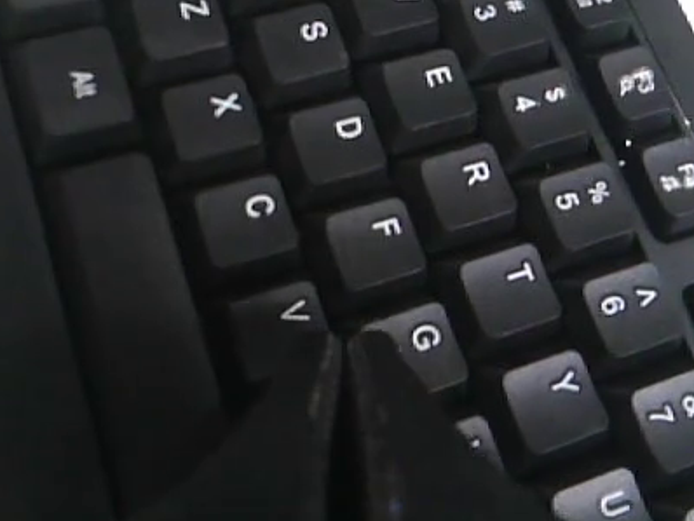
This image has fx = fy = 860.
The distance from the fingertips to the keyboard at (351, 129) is 2 inches.
